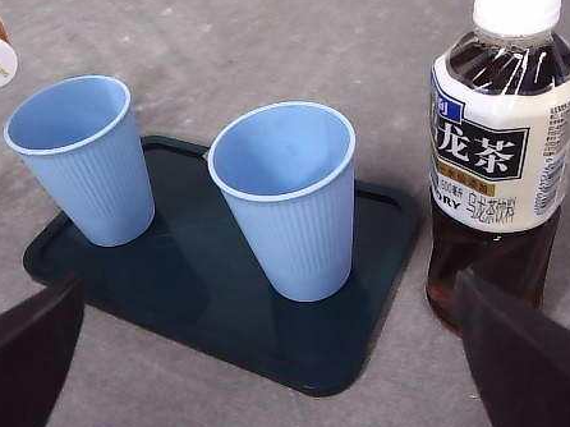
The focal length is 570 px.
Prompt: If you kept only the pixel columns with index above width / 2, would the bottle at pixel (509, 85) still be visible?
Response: yes

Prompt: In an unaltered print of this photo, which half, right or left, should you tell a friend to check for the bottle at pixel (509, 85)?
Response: right

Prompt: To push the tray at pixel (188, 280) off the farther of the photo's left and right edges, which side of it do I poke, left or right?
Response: left

